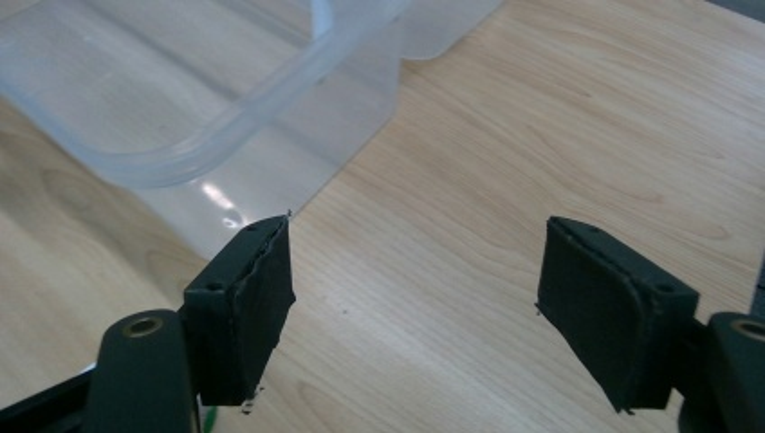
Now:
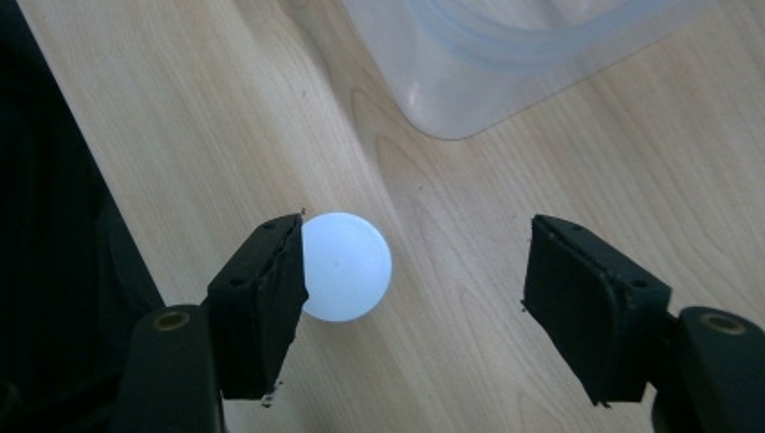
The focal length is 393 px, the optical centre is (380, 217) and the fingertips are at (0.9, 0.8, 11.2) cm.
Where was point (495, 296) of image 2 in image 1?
[340, 383]
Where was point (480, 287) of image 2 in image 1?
[320, 377]
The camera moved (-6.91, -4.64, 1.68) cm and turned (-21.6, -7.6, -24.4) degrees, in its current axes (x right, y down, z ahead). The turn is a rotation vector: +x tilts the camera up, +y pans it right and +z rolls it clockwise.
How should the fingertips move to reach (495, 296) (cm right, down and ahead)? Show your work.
Same point in image 1: (340, 383)
Lens distortion: small
With the camera's turn undone = (340, 383) rotated by (21.6, 7.6, 24.4) degrees = (363, 211)
Disparity in x = 363 - 495 = -132 px
Pixels from centre = 363 - 380 = -17 px
Depth = (focal length · move right - pixels from centre · move ahead) / disparity = (393 · (-6.91) - (-17) · 1.68) / (-132) = (-2715.63 - (-28.56)) / (-132) = -2687.07 / (-132) = 20.4 cm
Right of the camera = (x - centre x) · depth / focal length = (495 - 380) · 20.4 / 393 = 6.0 cm
Down from the camera = (y - centre y) · depth / focal length = (296 - 217) · 20.4 / 393 = 4.1 cm
Offset = (right, down, depth) - fingertips = (6.0, 4.1, 20.4) - (0.9, 0.8, 11.2) = (5.1, 3.3, 9.2) cm
Between the fingers? no
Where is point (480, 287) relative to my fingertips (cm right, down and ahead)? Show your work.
Same point in image 1: (320, 377)
Lens distortion: small
With the camera's turn undone = (320, 377) rotated by (21.6, 7.6, 24.4) degrees = (348, 199)
Disparity in x = 348 - 480 = -132 px
Pixels from centre = 348 - 380 = -32 px
Depth = (focal length · move right - pixels from centre · move ahead) / disparity = (393 · (-6.91) - (-32) · 1.68) / (-132) = (-2715.63 - (-53.76)) / (-132) = -2661.87 / (-132) = 20.2 cm
Right of the camera = (x - centre x) · depth / focal length = (480 - 380) · 20.2 / 393 = 5.1 cm
Down from the camera = (y - centre y) · depth / focal length = (287 - 217) · 20.2 / 393 = 3.6 cm
Offset = (right, down, depth) - fingertips = (5.1, 3.6, 20.2) - (0.9, 0.8, 11.2) = (4.2, 2.8, 9.0) cm
Between the fingers? no
